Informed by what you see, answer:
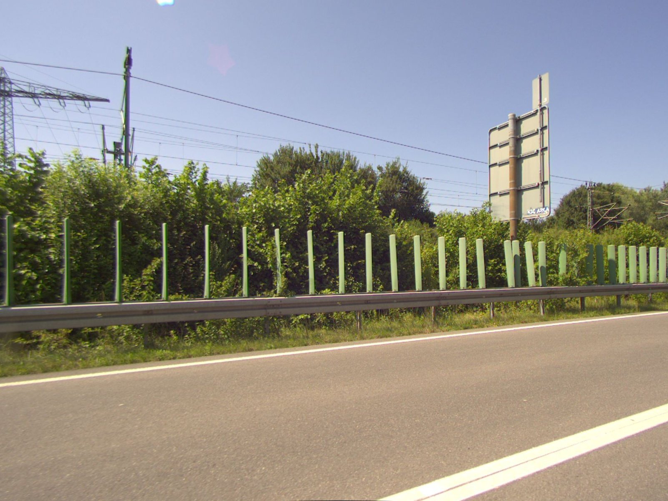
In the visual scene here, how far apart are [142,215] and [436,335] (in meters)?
6.73

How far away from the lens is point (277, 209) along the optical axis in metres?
12.5

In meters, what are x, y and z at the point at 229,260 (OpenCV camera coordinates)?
(-2.54, 0.23, 10.06)

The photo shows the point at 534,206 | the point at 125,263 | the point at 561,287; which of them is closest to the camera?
the point at 125,263

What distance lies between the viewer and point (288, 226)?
11.0 metres

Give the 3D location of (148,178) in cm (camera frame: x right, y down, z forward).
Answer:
(-454, -170, 1018)

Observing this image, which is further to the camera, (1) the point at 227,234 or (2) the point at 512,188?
(2) the point at 512,188

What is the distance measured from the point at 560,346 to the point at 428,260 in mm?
8168

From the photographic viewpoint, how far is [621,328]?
8.43 meters

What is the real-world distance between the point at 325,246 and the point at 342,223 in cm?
84

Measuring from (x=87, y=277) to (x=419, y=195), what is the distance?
46527 mm

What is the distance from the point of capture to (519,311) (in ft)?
35.7

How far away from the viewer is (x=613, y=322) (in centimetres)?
937

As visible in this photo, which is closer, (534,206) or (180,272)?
(180,272)

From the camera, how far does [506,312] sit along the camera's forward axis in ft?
35.1

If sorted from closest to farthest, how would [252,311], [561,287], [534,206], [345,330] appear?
[252,311] → [345,330] → [561,287] → [534,206]

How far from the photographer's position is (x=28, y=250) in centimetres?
806

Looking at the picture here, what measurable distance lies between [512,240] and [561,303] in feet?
10.1

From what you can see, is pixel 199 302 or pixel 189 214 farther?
pixel 189 214

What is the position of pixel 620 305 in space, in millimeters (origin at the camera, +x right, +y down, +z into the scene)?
(8663, 1612, 12201)

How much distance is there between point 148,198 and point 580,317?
10.8m

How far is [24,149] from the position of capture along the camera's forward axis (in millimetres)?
8462

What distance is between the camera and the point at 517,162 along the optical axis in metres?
13.1
